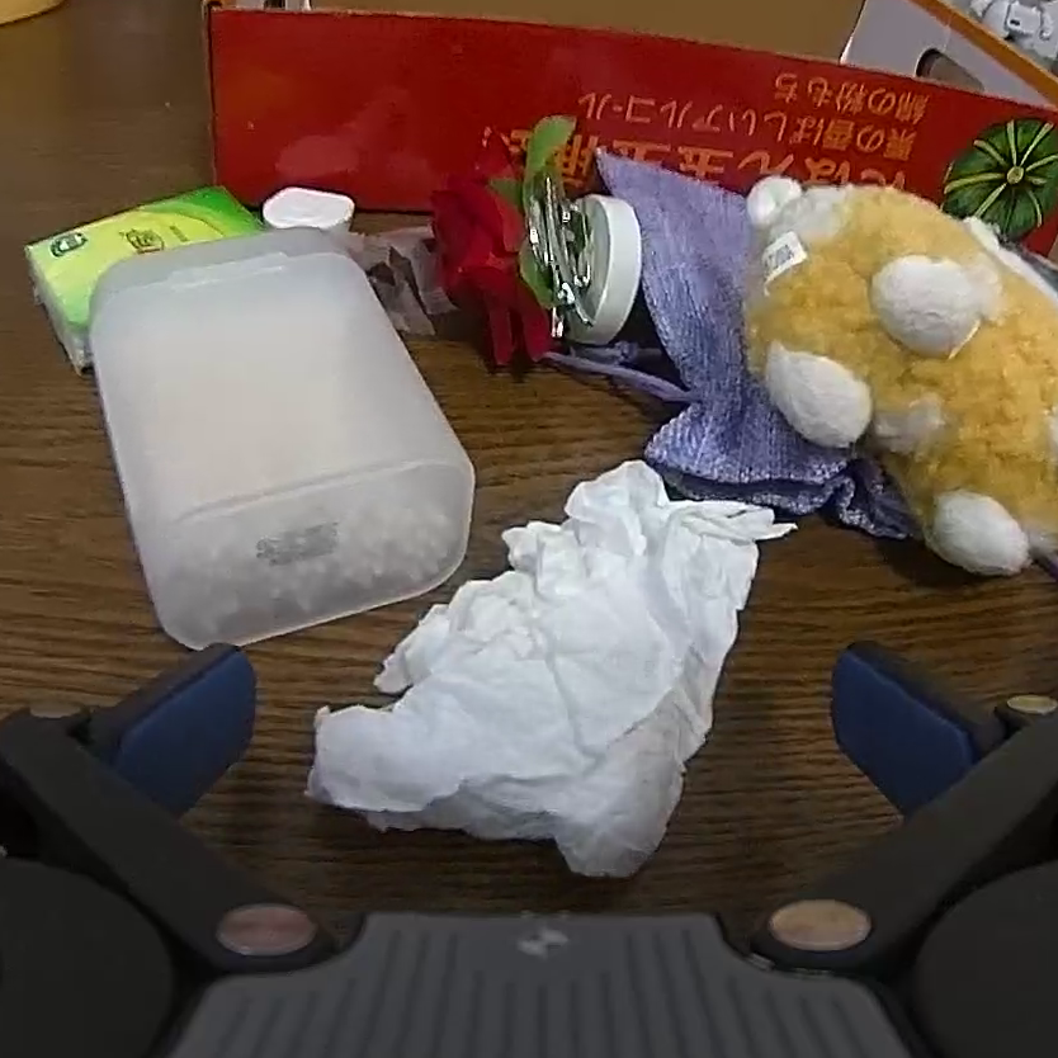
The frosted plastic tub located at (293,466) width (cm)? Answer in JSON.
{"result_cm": 6.2}
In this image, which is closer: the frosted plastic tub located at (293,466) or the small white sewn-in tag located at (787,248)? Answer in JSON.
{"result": "frosted plastic tub"}
